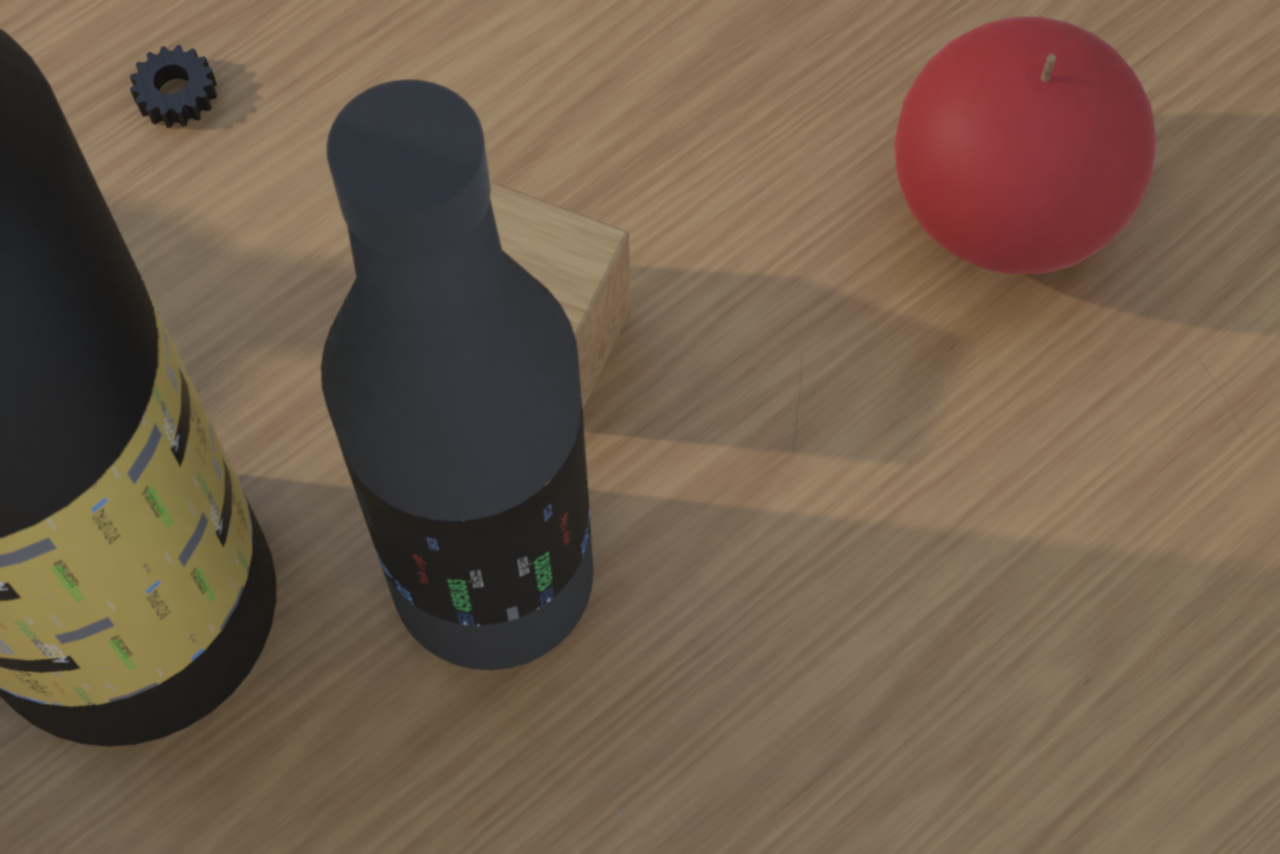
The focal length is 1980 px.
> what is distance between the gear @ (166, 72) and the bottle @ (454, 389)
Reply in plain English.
The estimated distance from the bottle @ (454, 389) to the gear @ (166, 72) is 27.8 cm.
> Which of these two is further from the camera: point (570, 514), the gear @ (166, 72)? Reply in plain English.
Of point (570, 514) and the gear @ (166, 72), the camera is farther from the gear @ (166, 72).
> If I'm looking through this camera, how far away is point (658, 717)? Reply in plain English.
The z-distance from the camera to point (658, 717) is 56.8 cm.
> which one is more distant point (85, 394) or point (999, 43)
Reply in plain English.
Of point (85, 394) and point (999, 43), the more distant from the viewpoint is point (999, 43).
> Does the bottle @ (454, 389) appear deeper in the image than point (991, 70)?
no
